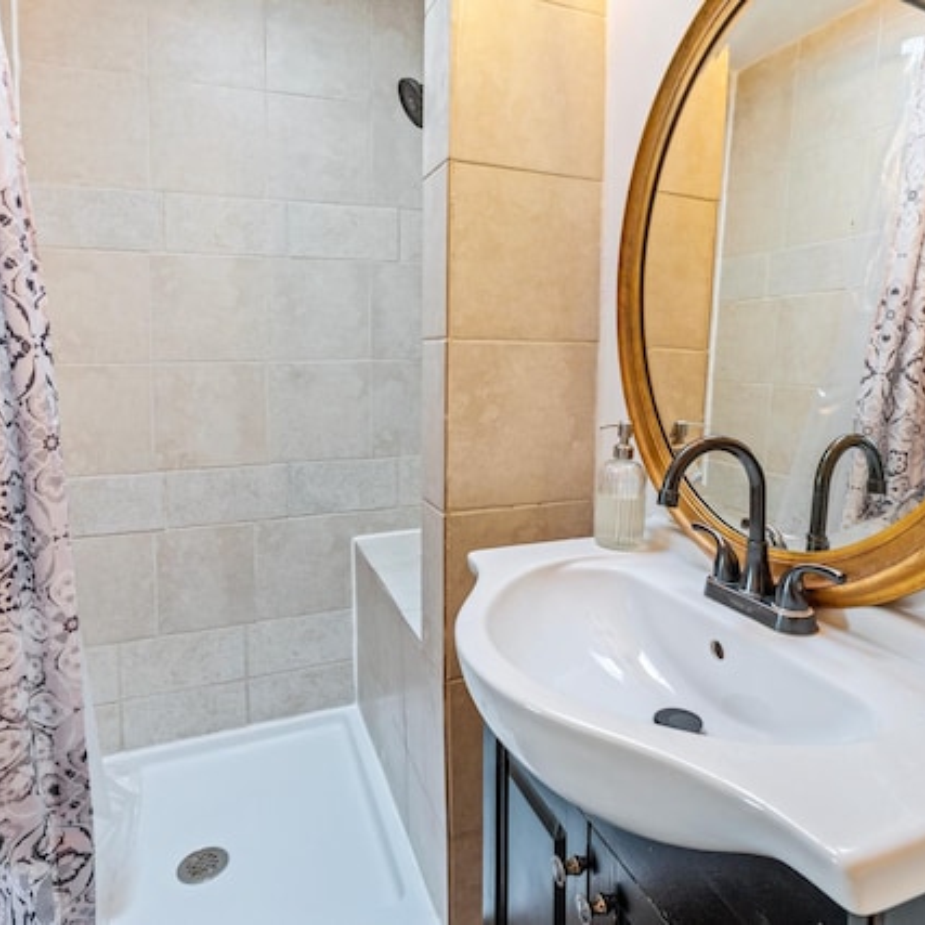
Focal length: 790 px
How far is the beige wall tile at 523,254 from me, looking through this camera? Reply in plain English.
I'd say 1.225 m.

I want to know how far the faucet spout at 754,505 is from the camera. Reply in plain English.
It's 0.929 m away.

Please, the length of the faucet spout at 754,505? Reply in plain English.
Estimated 0.192 m.

Along whichever side is longest, how long is the soap dispenser at 620,497? Reply in plain English.
Maybe 0.187 m.

Find the true width of the soap dispenser at 620,497. Reply in plain English.
Approximately 0.073 m.

With the gripper opened to 0.6 m, will the beige wall tile at 523,254 fit between the fingers? True or false?
true

